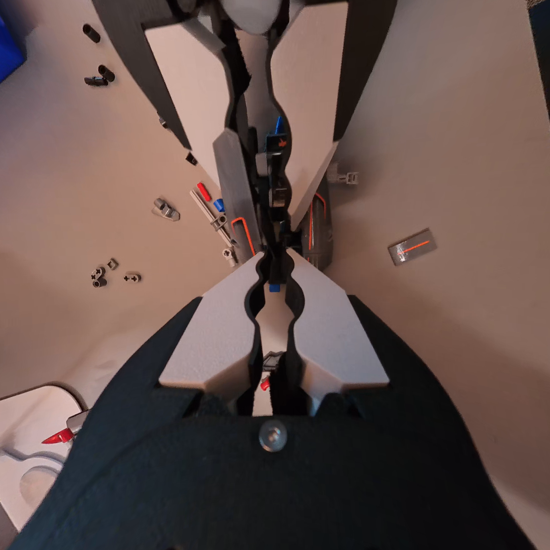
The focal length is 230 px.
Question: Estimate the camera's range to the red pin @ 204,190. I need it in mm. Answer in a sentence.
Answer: Looking through the camera, the red pin @ 204,190 is about 187 millimetres away.

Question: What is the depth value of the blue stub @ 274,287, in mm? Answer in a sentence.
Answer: The blue stub @ 274,287 sits 166 millimetres from the camera.

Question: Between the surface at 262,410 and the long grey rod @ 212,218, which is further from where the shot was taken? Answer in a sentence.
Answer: In this photo, of the long grey rod @ 212,218 and the surface at 262,410, the more distant one is the surface at 262,410.

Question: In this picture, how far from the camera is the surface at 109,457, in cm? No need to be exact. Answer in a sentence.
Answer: In this image, the depth of the surface at 109,457 is roughly 5 centimetres.

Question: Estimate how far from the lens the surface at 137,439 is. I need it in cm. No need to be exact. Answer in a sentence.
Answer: Along the camera's viewing axis, the surface at 137,439 is 5 centimetres out.

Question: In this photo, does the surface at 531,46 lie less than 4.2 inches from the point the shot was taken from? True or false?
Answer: false

